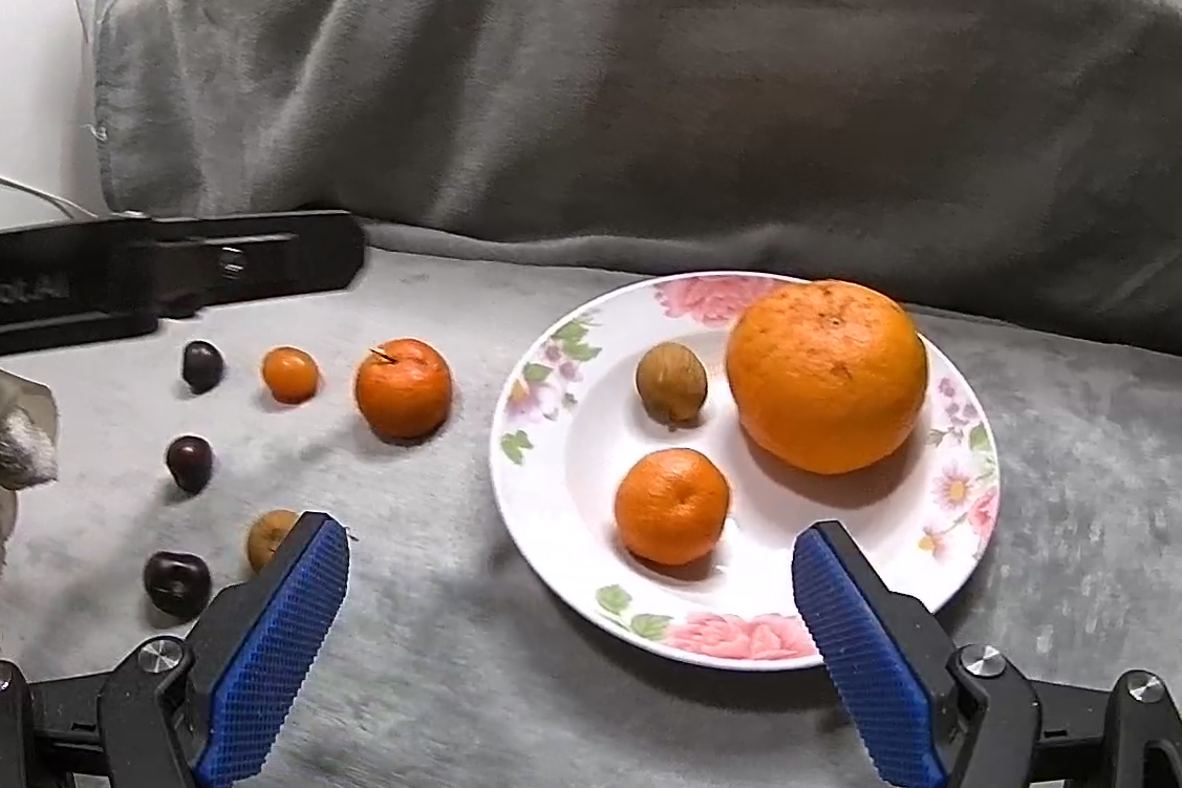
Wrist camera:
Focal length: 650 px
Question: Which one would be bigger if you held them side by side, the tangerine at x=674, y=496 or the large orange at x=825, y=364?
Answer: The large orange

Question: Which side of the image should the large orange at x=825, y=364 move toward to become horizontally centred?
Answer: Left

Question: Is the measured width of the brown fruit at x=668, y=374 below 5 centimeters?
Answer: Yes

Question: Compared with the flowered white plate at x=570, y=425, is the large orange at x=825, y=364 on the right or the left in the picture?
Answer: Right

